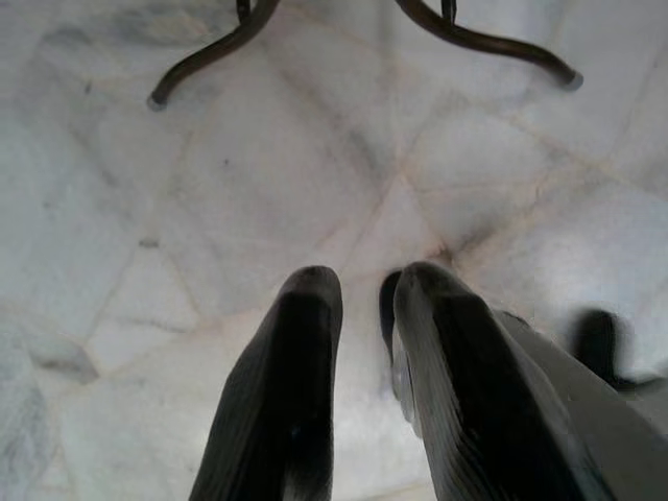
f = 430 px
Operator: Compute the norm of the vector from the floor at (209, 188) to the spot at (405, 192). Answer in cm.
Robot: 30.9 cm
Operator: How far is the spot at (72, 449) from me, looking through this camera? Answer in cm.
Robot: 69.6 cm
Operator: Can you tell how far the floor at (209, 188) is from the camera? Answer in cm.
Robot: 67.6 cm
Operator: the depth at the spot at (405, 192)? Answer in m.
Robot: 0.648 m
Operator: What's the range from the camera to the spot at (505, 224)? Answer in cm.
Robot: 63.4 cm
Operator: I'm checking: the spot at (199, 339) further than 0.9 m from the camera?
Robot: no
